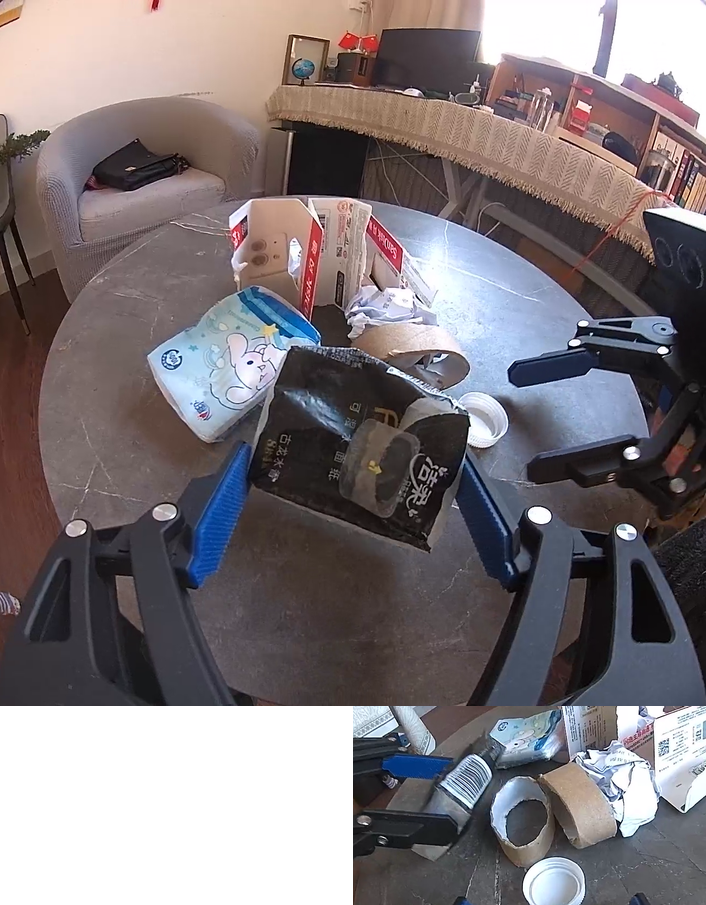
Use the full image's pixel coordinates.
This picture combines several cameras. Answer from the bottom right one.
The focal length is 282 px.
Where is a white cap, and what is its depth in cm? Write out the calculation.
Position in the image: (554, 885)
Opposite edges: (529, 904), (581, 869)
Size in the image = sqrt((581 - 529)**2 + (904 - 869)**2) = 63 px
Actual size ~ 3.2 cm
Distance = focal length * actual size / size in the image = 282 * 3.2 / 63 = 14.3 cm
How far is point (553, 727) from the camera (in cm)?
20.4
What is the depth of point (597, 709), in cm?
18.9
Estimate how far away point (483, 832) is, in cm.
18.3
